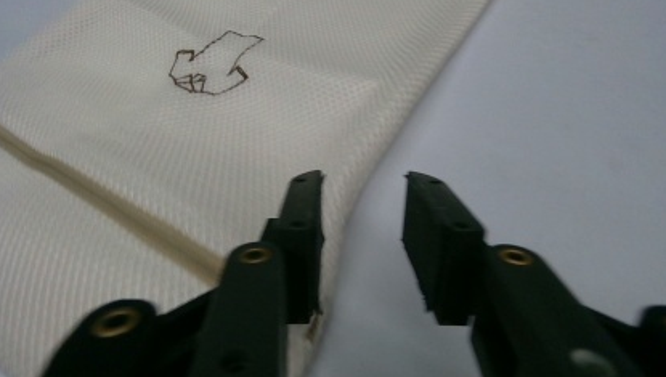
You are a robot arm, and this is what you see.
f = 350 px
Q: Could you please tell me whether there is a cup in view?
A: No, there is no cup in view.
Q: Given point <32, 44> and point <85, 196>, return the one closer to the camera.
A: point <85, 196>
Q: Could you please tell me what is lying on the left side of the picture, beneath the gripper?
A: A folded off-white cloth
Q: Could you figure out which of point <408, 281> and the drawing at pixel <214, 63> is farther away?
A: the drawing at pixel <214, 63>
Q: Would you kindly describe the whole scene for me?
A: A black two-fingered gripper reaches in from the bottom of the view, with its fingers apart. Beyond it, an off-white textured fabric with a small dark outline marking lies folded on a smooth, pale surface.
